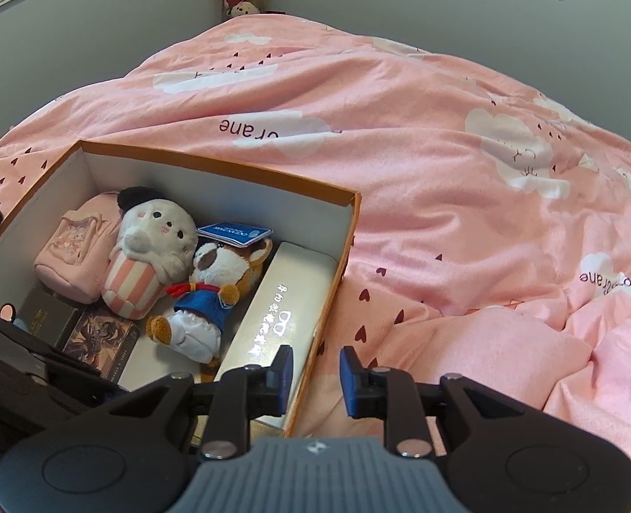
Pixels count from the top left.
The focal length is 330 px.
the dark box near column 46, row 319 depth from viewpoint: 9 in.
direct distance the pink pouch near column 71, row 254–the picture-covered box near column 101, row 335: 3 in.
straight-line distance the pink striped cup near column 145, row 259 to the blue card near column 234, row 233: 3 in.
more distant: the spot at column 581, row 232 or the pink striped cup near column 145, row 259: The spot at column 581, row 232.
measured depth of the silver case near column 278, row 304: 11 in.
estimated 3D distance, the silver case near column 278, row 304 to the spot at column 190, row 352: 3 in.
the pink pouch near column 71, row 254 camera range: 10 in.
